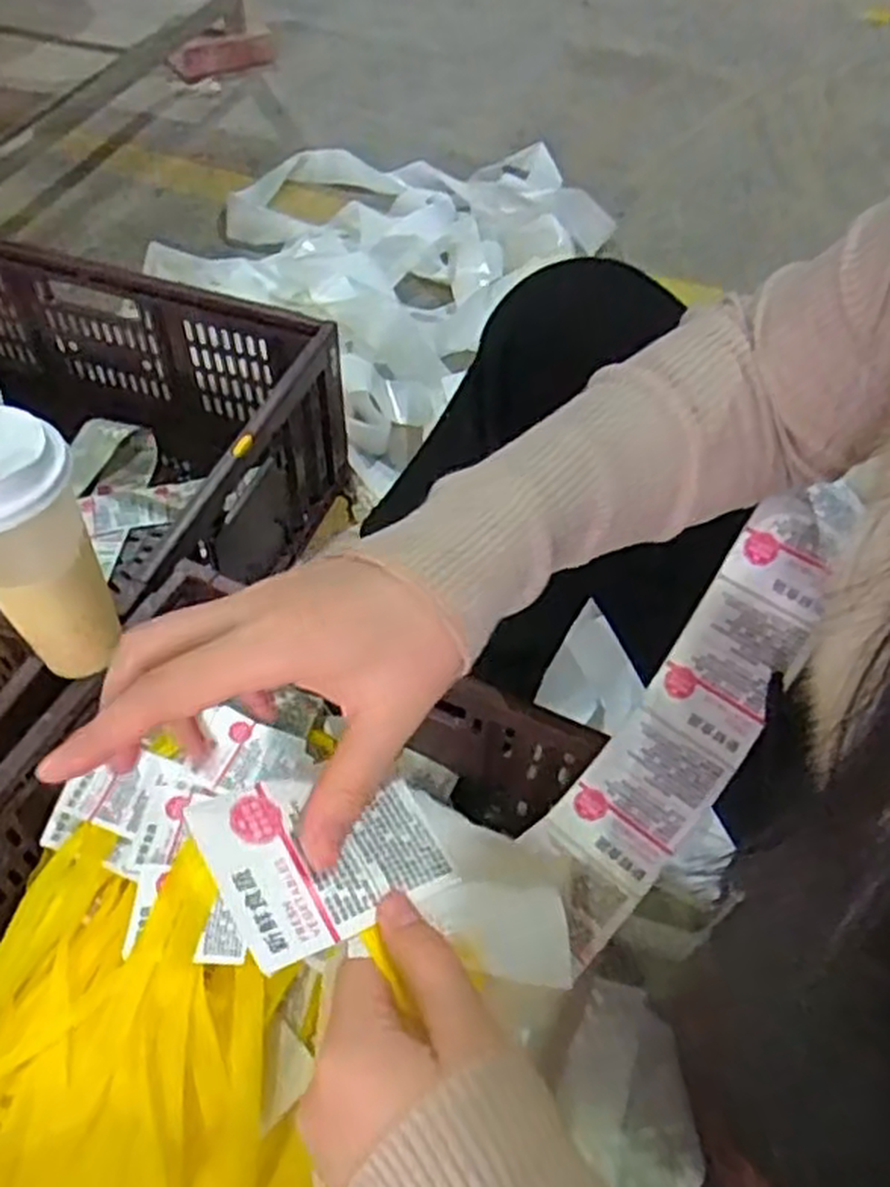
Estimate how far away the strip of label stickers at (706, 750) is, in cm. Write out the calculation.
Edges: (854, 491), (564, 898)
Real size ≈ 25.3 cm
Apparent size = √((854 - 564)² + (898 - 491)²) = 500 px
Focal length ≈ 850 px
Distance from the camera = focal length × real size / apparent size = 850 × 25.3 / 500 = 43.0 cm
